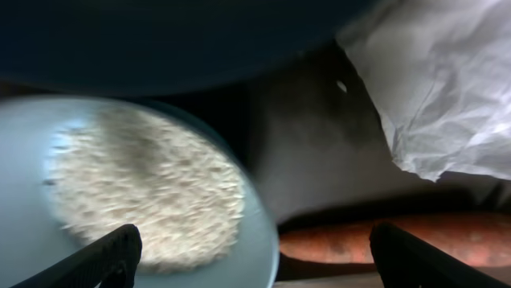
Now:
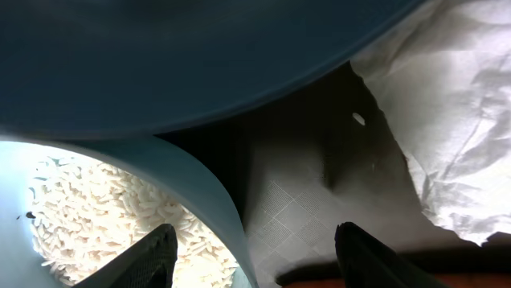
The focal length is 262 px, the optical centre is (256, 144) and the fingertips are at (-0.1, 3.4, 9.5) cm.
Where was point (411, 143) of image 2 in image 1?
[384, 102]
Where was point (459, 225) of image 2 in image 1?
[419, 167]
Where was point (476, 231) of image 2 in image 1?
[431, 170]
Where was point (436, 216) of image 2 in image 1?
[403, 162]
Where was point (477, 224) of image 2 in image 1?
[432, 164]
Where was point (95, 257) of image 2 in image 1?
[116, 217]
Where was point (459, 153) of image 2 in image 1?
[420, 108]
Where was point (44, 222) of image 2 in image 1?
[64, 188]
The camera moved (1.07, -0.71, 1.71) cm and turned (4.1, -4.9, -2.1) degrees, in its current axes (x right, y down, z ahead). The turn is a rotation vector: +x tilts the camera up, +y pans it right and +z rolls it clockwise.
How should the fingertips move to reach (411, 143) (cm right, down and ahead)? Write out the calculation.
Match in image 1: (384, 102)
Lens distortion: small
Corrected for the turn = (384, 102) rotated by (-4.1, 4.9, 2.1) degrees = (413, 125)
Shift in y = 125 - 143 = -18 px
Pixels from centre = 125 - 144 = -19 px
Depth = (focal length * move down - pixels from centre * move ahead) / shift = (262 * (-0.71) - (-19) * 1.71) / (-18) = (-186.02 - (-32.49)) / (-18) = -153.53 / (-18) = 8.5 cm
Right of the camera = (x - centre x) * depth / focal length = (411 - 256) * 8.5 / 262 = 5.0 cm
Down from the camera = (y - centre y) * depth / focal length = (143 - 144) * 8.5 / 262 = 0.0 cm
Offset = (right, down, depth) - fingertips = (5.0, 0.0, 8.5) - (-0.1, 3.4, 9.5) = (5.1, -3.4, -1.0) cm
Is that point where the fingertips would close? no
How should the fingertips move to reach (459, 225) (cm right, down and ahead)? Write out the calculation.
Match in image 1: (419, 167)
Lens distortion: small
Corrected for the turn = (419, 167) rotated by (-4.1, 4.9, 2.1) degrees = (452, 195)
Shift in y = 195 - 225 = -30 px
Pixels from centre = 195 - 144 = 51 px
Depth = (focal length * move down - pixels from centre * move ahead) / shift = (262 * (-0.71) - 51 * 1.71) / (-30) = (-186.02 - 87.21) / (-30) = -273.23 / (-30) = 9.1 cm
Right of the camera = (x - centre x) * depth / focal length = (459 - 256) * 9.1 / 262 = 7.1 cm
Down from the camera = (y - centre y) * depth / focal length = (225 - 144) * 9.1 / 262 = 2.8 cm
Offset = (right, down, depth) - fingertips = (7.1, 2.8, 9.1) - (-0.1, 3.4, 9.5) = (7.2, -0.6, -0.4) cm
Is that point where the fingertips would close? no
